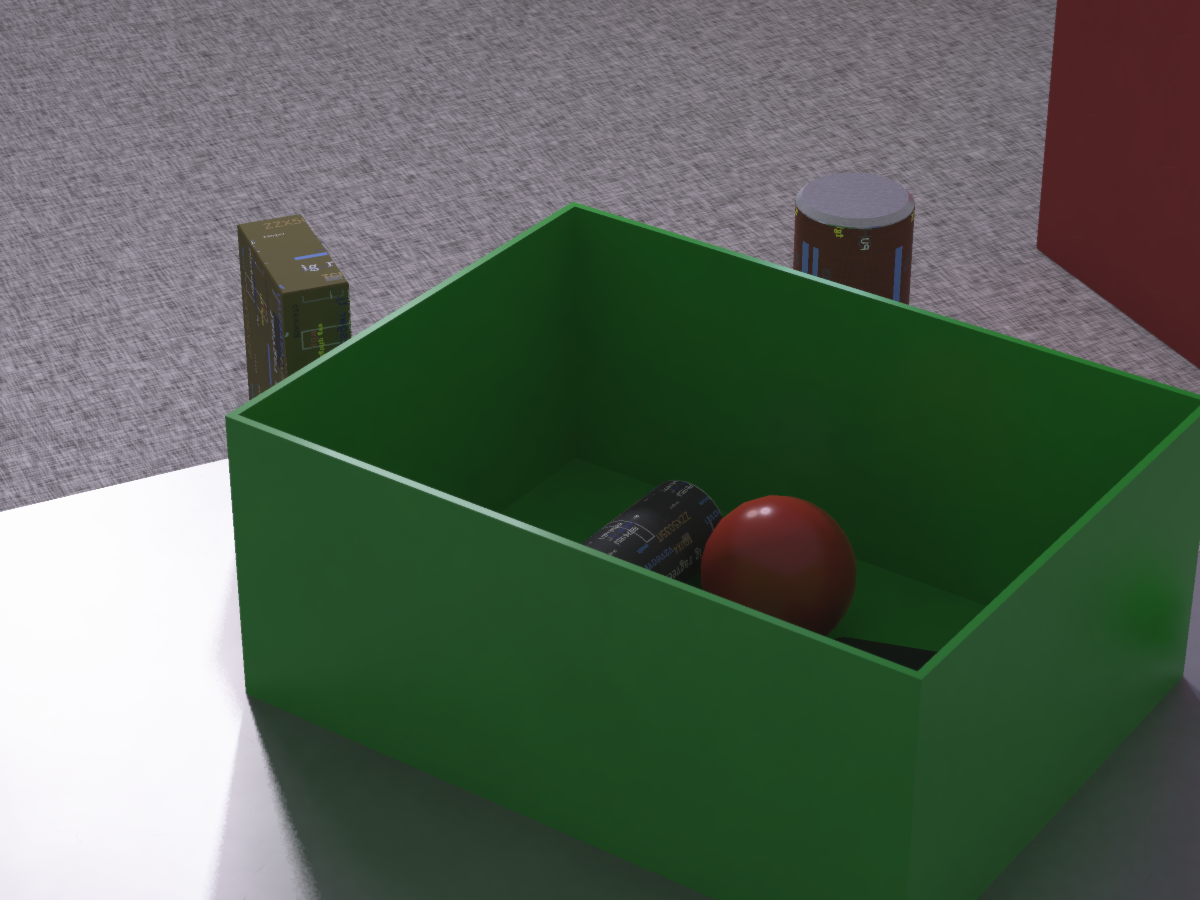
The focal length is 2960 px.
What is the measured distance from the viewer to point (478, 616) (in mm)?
1436

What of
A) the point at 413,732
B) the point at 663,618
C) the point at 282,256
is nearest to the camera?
the point at 663,618

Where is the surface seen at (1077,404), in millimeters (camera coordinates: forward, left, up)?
(1542, -249, 24)

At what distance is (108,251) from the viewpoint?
3952 millimetres

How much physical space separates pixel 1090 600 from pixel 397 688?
1.144 feet

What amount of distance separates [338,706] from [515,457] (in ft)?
0.80

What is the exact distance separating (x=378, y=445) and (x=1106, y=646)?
404mm

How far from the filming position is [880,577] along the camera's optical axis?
166.1 cm

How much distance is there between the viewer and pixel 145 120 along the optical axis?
431.6cm

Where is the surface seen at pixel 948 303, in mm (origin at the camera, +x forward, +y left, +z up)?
(3823, -450, 189)

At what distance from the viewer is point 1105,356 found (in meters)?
3.70

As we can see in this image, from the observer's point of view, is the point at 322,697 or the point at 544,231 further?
the point at 544,231

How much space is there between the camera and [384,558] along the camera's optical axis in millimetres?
1458

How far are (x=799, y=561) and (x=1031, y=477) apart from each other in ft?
0.45

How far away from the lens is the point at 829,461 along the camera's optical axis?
1.66 m

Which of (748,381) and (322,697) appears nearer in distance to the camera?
(322,697)

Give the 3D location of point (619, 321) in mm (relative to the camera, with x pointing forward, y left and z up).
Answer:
(1706, -11, 74)

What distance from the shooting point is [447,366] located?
5.343 feet

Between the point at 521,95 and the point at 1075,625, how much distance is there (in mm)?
3051

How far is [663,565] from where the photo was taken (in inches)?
63.03

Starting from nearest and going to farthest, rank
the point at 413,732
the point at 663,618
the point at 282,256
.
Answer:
the point at 663,618, the point at 413,732, the point at 282,256

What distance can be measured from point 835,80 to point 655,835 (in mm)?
3119
